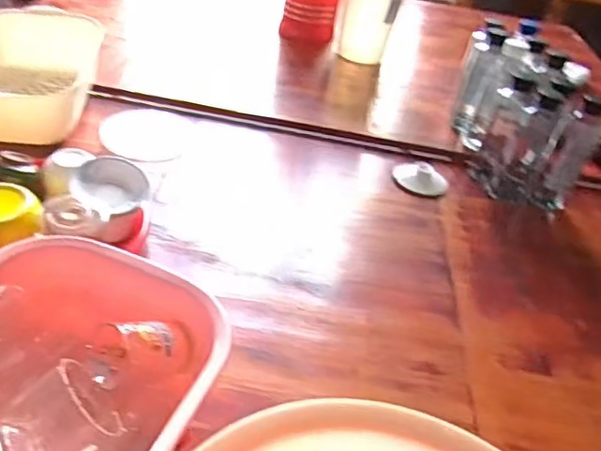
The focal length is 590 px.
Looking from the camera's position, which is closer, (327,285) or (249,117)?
(327,285)

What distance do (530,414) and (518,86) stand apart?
0.50 meters

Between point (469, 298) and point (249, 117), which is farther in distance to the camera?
point (249, 117)

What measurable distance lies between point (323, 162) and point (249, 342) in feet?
1.39

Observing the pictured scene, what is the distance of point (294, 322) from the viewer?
67.0cm

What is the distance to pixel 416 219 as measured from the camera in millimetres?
855

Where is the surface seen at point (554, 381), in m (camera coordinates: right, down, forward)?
(0.265, 0.163, 0.665)

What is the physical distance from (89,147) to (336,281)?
1.397ft

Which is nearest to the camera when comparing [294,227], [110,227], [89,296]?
[89,296]

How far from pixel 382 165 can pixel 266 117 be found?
0.22m

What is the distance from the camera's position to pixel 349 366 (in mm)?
633

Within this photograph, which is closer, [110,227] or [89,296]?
[89,296]

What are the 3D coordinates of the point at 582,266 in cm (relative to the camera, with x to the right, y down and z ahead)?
(37.4, 5.4, 84.4)

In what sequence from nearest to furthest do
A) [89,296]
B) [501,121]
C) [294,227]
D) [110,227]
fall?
[89,296] → [110,227] → [294,227] → [501,121]

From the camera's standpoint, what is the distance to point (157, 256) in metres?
0.69

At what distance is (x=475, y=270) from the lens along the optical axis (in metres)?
0.81

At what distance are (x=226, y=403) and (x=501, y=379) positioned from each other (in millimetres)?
294

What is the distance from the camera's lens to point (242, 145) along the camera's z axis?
994 millimetres

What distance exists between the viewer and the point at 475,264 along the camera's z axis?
32.12 inches

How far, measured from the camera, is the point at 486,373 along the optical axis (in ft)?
2.16

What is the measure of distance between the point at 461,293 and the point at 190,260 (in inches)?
13.12

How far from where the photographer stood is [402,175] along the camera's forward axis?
95.1 centimetres

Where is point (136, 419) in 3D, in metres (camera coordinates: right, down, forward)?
(-0.139, 0.164, 0.494)
